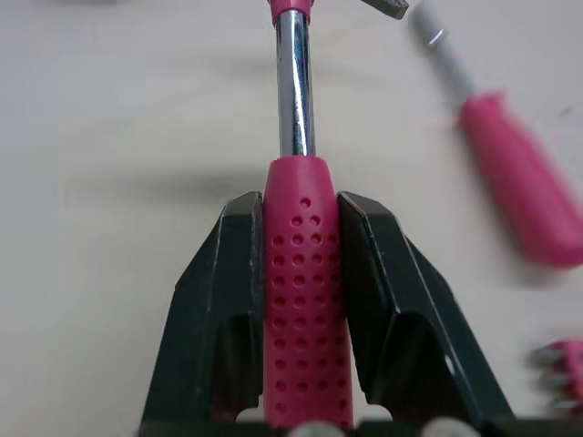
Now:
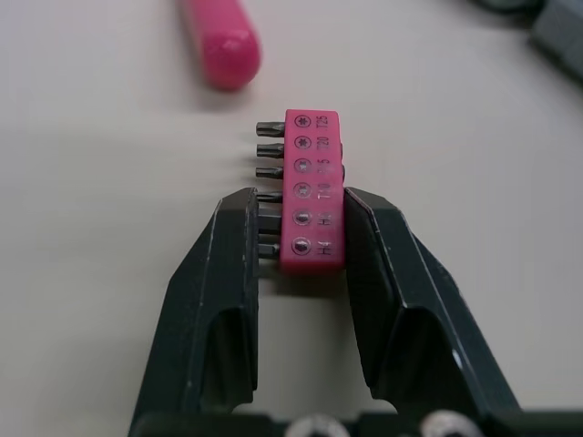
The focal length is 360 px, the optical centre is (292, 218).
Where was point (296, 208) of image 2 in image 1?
moved
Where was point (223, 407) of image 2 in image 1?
on the gripper
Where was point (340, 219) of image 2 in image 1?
moved
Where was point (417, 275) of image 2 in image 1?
on the gripper
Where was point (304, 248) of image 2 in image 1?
moved
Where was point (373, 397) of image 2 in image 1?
on the gripper
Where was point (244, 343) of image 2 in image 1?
on the gripper
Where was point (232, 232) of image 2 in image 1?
on the gripper
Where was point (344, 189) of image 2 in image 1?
on the gripper
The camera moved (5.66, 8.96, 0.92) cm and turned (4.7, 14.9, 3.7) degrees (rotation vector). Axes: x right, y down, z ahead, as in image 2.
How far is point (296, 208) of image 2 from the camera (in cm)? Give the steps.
Match in image 1: it moved, so can't triangulate
Depth ≈ 9.0 cm
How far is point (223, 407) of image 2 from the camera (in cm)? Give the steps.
Match in image 1: it moves with the camera, so can't triangulate
Depth ≈ 6.1 cm
